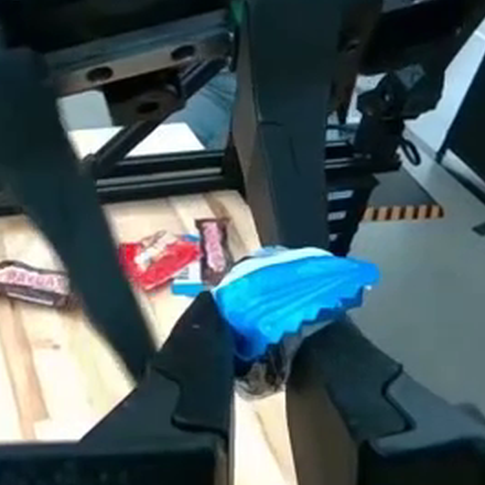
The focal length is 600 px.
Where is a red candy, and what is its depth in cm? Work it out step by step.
Pixel: (152, 257)
Endpoints: (153, 235), (168, 281)
Size in pixels = √((168 - 153)² + (281 - 235)²) = 48 px
Actual size ≈ 5.6 cm
Distance = focal length × actual size / size in pixels = 600 × 5.6 / 48 = 70.0 cm
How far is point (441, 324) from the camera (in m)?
1.909
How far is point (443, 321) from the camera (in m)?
1.927
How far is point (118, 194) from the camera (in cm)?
74.0
